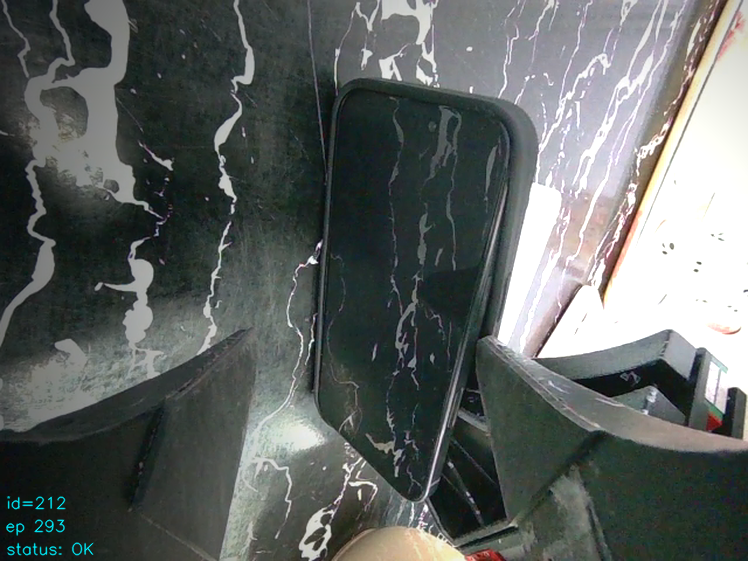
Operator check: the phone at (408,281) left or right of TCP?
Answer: Right.
